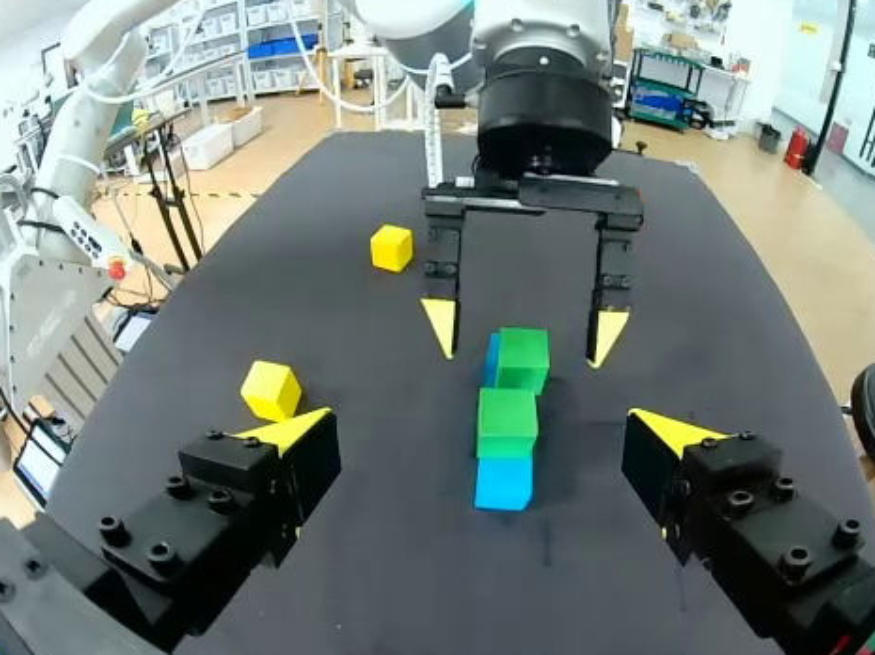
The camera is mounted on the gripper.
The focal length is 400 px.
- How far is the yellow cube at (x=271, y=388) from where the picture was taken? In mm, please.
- 224mm from the camera.
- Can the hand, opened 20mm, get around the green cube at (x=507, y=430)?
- no
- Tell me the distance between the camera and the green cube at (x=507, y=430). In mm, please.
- 191mm.
